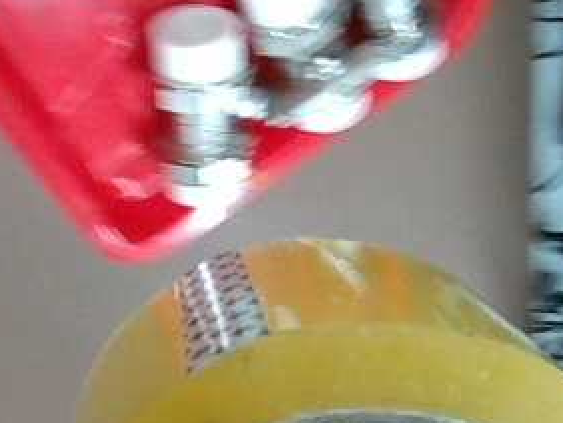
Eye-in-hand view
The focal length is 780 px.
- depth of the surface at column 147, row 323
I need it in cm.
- roughly 15 centimeters
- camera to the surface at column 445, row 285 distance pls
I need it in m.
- roughly 0.14 meters
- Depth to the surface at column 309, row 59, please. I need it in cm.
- roughly 41 centimeters
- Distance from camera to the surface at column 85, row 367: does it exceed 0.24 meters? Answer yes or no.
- yes
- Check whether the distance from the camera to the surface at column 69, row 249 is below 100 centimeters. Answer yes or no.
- yes
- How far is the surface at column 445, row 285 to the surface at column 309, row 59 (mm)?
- roughly 285 millimeters
